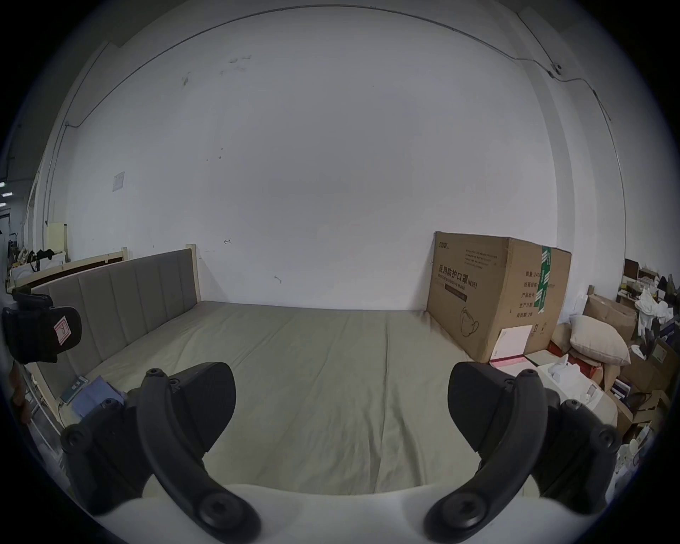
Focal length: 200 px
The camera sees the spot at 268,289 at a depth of 117.1cm.
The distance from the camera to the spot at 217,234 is 109.5cm.
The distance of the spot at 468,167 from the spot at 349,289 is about 110.7cm.
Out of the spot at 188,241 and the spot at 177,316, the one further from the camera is the spot at 188,241.
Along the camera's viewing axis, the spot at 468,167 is 101.2cm out.
